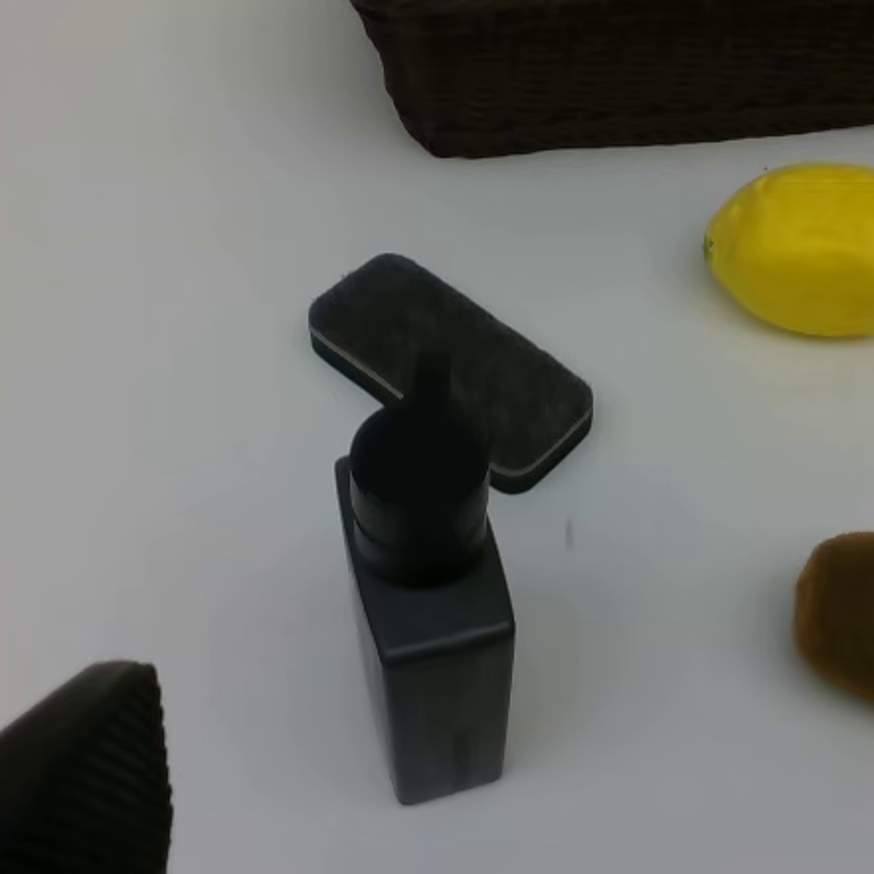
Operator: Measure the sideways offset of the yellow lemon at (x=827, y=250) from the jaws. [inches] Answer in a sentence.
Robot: Compared with the fingertips, the yellow lemon at (x=827, y=250) sits off to the side by 4.4 inches to the right.
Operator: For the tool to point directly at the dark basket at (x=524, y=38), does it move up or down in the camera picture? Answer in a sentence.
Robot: To line up on the dark basket at (x=524, y=38), the camera view shows the gripper should go up.
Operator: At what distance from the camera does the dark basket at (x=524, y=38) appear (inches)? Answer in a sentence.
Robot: The distance between the camera and the dark basket at (x=524, y=38) comes out to 18.9 inches.
